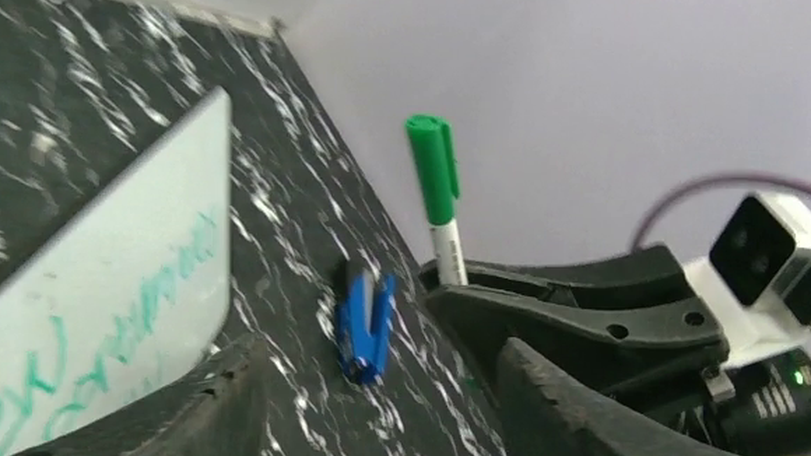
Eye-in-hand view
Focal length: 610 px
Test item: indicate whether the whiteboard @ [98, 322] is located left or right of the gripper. left
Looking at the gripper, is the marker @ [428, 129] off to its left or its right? right
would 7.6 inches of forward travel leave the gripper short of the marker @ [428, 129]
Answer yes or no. No
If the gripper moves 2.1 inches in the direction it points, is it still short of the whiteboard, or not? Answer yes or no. Yes
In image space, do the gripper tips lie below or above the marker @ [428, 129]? Below
